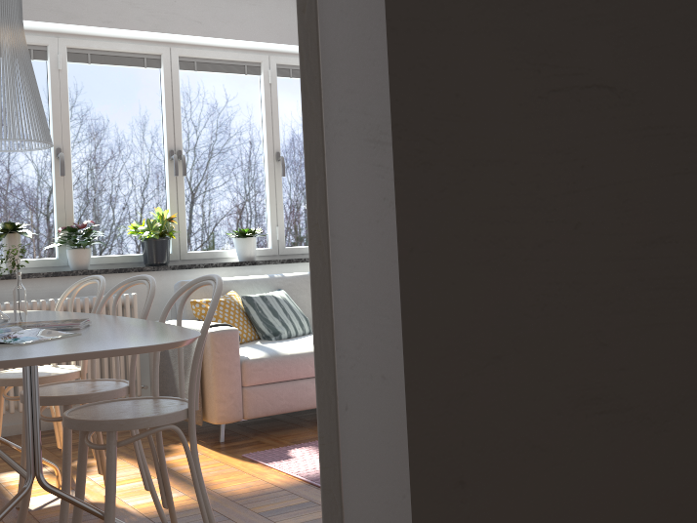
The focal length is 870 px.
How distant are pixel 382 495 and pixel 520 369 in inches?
6.3

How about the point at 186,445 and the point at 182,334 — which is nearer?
the point at 182,334

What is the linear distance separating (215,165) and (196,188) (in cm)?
22

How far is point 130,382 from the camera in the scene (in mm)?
3195

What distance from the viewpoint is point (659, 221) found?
2.83ft

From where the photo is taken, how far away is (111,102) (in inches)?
221

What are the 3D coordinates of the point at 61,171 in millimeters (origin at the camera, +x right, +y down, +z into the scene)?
(-1782, -561, 5310)

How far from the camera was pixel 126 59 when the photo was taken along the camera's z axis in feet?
18.6

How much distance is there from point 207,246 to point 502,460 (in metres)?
5.35

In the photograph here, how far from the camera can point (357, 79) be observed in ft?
2.37

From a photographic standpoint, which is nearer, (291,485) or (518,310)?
(518,310)

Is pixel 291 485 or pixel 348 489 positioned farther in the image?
pixel 291 485

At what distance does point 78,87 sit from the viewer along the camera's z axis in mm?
5493

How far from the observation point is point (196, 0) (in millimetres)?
5675

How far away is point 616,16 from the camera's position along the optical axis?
0.84 meters

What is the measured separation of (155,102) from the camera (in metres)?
5.78

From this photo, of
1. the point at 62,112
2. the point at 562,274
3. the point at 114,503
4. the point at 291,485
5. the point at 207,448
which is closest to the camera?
the point at 562,274

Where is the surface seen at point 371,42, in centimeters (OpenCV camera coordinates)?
(2, -18, 70)

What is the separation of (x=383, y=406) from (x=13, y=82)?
2356mm

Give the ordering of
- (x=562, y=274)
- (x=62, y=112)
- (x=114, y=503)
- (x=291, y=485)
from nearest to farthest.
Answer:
(x=562, y=274) → (x=114, y=503) → (x=291, y=485) → (x=62, y=112)

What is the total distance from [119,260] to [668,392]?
5.06 meters

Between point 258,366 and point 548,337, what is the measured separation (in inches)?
154

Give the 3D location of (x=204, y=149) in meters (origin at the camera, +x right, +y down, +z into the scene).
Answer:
(-1.00, -0.78, 5.97)
